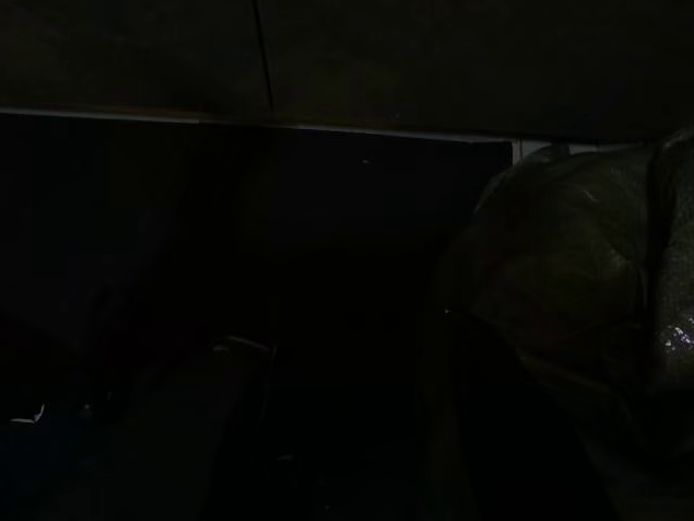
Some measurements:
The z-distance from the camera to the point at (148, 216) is 67.0 centimeters.
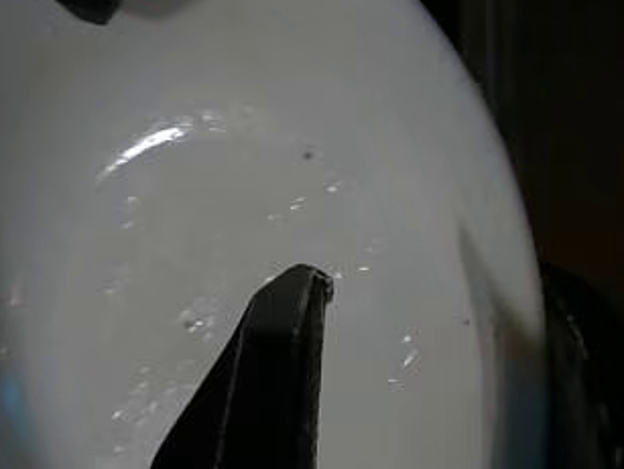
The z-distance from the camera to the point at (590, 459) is 7.5 centimeters.
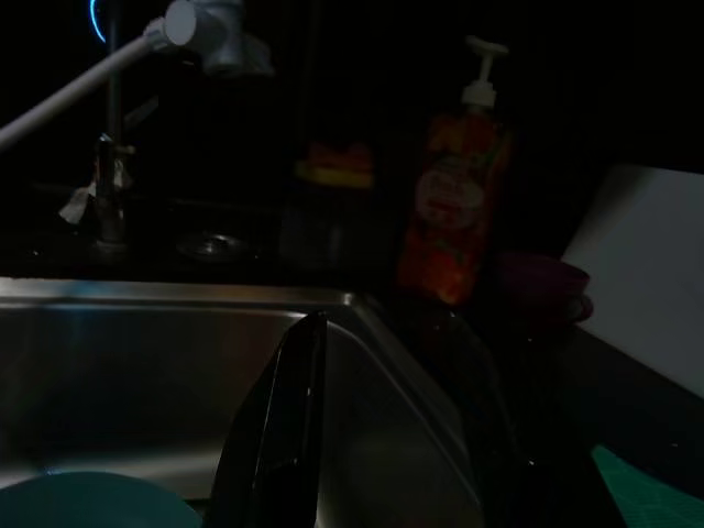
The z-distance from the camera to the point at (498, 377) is 7.7 centimeters.
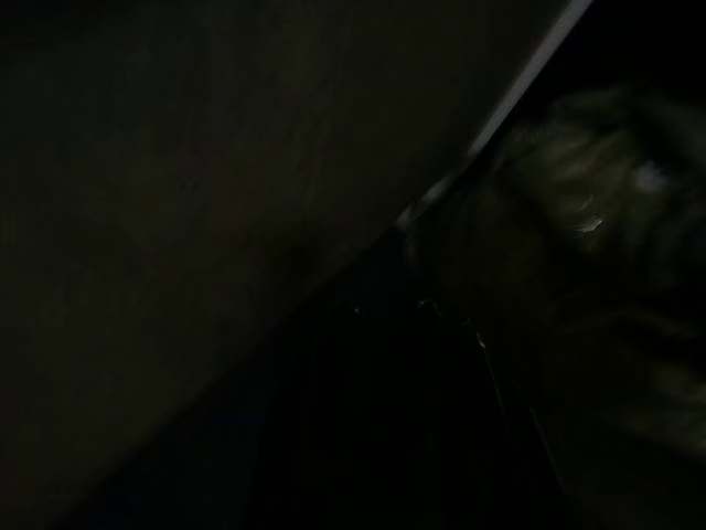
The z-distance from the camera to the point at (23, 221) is 18.2 centimeters.
